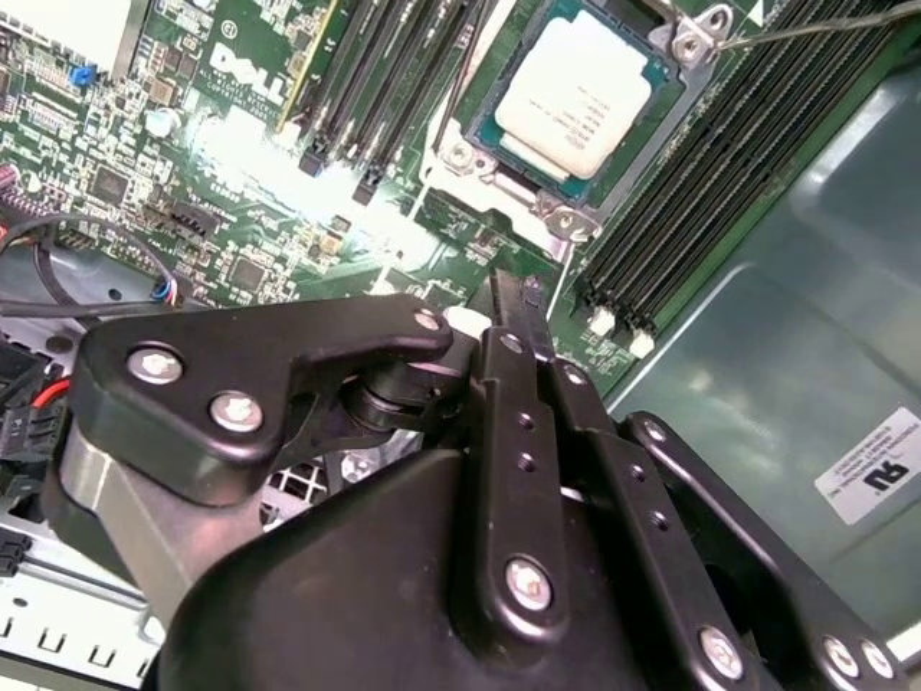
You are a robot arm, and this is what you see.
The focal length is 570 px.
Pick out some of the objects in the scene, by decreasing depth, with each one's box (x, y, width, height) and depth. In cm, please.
- black RAM slot: [636, 33, 255, 281], 23.4 cm
- black cable: [33, 227, 68, 103], 22.3 cm
- black RAM slot: [610, 35, 220, 272], 22.3 cm
- black cable: [0, 301, 176, 17], 22.2 cm
- black RAM slot: [583, 0, 239, 292], 21.9 cm
- black plastic connector: [168, 200, 54, 42], 21.6 cm
- green computer motherboard: [0, 0, 914, 392], 20.8 cm
- black RAM slot: [354, 0, 122, 204], 20.3 cm
- black RAM slot: [298, 0, 79, 131], 19.4 cm
- black RAM slot: [345, 0, 95, 155], 18.6 cm

